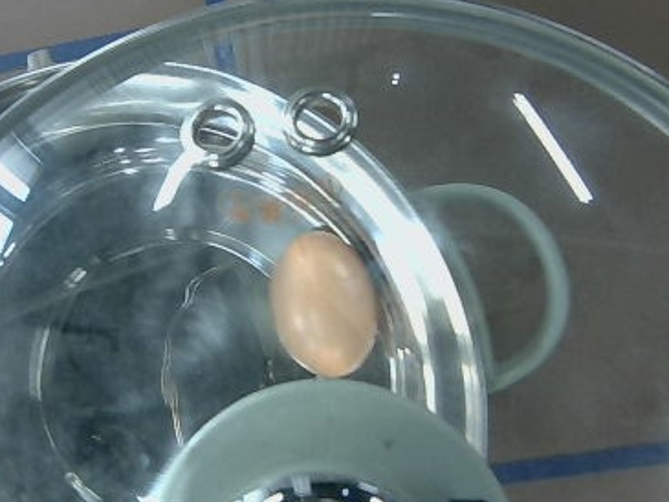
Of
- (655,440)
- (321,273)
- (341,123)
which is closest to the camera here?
(341,123)

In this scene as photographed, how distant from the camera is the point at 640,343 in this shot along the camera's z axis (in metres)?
0.404

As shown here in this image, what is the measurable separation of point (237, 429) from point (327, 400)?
1.8 cm

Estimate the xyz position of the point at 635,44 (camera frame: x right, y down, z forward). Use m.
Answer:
(0.143, -0.099, 0.416)

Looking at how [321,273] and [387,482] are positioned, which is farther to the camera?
[321,273]

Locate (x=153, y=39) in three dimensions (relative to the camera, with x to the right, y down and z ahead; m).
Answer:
(-0.046, -0.054, 0.211)

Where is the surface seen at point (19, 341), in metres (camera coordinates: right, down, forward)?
(-0.091, 0.026, 0.238)

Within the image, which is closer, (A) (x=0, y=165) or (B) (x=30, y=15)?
(A) (x=0, y=165)

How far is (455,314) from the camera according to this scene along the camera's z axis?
0.265m

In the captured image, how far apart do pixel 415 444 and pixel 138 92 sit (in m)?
0.118

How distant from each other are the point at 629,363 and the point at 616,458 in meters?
0.045

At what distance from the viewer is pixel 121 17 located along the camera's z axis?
422 millimetres

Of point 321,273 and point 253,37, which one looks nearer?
point 253,37

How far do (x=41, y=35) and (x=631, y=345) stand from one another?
0.326m

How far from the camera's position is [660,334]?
1.265 feet

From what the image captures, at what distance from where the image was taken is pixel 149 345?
27.0 centimetres

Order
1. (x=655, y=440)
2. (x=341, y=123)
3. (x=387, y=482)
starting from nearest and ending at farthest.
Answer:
(x=387, y=482) → (x=341, y=123) → (x=655, y=440)

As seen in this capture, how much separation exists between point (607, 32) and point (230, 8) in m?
0.264

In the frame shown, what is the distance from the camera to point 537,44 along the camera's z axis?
0.208m

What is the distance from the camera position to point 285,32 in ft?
0.702

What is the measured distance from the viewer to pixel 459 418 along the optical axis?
0.269m

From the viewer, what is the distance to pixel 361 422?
0.530 ft
